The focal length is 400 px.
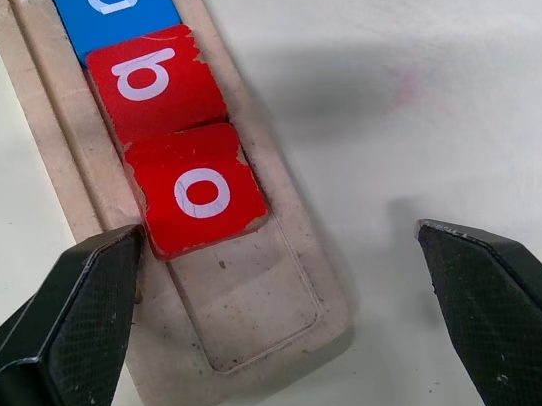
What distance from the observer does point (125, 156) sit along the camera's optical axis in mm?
104

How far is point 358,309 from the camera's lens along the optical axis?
0.409 feet

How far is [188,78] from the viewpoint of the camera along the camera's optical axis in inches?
4.52

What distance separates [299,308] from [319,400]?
2.7 cm

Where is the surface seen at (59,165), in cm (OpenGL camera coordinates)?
(-6.3, 1.1, -11.3)

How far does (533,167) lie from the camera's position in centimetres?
15.6

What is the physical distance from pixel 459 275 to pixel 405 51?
103mm

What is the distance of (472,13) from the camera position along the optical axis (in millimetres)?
170

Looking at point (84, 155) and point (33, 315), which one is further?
point (84, 155)

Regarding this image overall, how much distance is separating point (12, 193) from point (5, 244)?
15mm

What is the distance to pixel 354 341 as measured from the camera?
12.2 centimetres

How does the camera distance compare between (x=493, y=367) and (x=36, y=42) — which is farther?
(x=36, y=42)

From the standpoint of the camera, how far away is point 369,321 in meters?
0.124

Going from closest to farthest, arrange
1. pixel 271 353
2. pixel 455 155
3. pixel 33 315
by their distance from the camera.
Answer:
pixel 33 315 → pixel 271 353 → pixel 455 155

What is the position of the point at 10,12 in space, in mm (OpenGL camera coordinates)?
(-83, 61, -121)

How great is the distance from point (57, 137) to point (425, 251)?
10.9cm

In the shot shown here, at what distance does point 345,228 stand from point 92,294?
0.085m

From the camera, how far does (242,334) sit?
0.113 m

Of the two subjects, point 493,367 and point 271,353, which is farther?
point 271,353

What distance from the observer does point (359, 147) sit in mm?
141

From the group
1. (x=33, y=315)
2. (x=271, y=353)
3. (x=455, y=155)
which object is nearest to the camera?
(x=33, y=315)

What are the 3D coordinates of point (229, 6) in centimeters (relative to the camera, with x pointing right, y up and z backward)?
(-1.5, 7.2, -14.3)
